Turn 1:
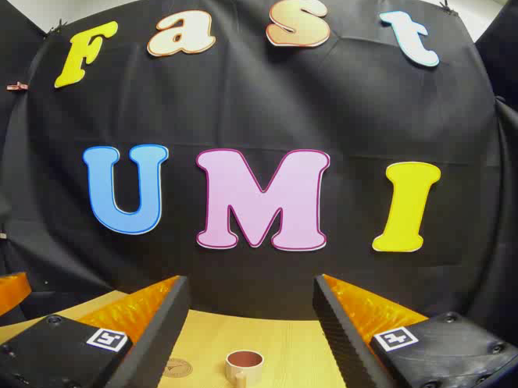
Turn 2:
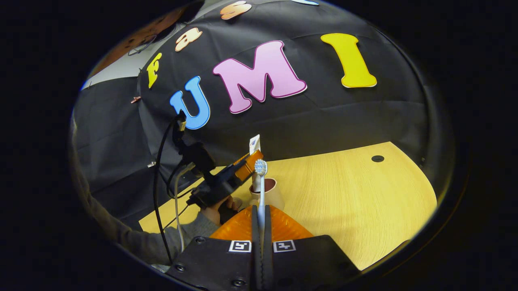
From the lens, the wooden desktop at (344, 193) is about 0.279 meters away.
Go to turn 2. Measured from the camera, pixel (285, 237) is 0.074 meters away.
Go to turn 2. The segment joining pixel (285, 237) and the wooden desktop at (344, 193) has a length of 0.302 meters.
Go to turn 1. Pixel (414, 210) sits 0.629 meters from the camera.
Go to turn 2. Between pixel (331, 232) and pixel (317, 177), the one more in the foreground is pixel (331, 232).
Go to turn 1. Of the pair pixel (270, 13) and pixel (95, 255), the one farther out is pixel (95, 255).
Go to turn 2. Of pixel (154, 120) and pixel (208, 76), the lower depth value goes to pixel (208, 76).
